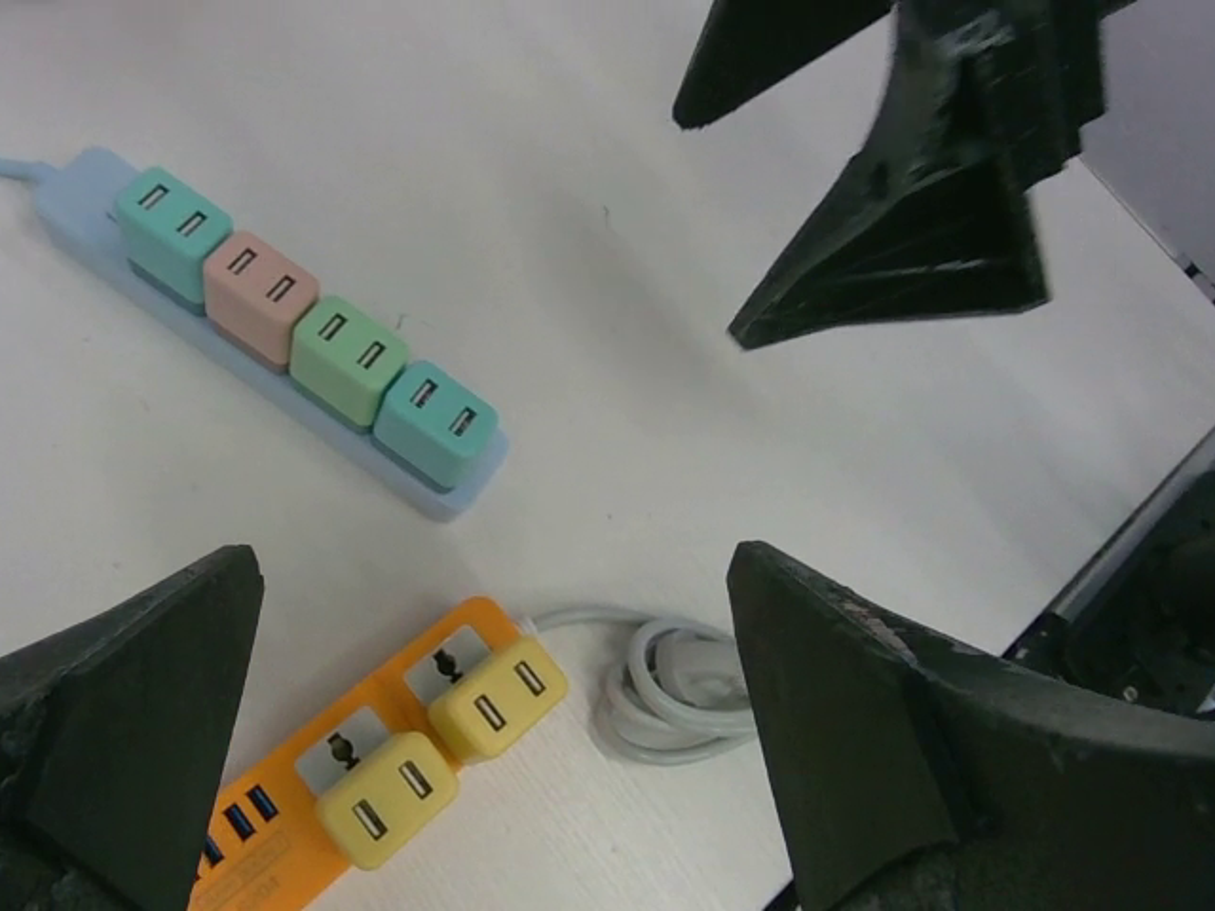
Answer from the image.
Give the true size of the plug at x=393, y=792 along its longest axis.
~4.0 centimeters

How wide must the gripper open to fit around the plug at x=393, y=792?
~2.7 centimeters

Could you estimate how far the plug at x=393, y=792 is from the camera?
~25.3 centimeters

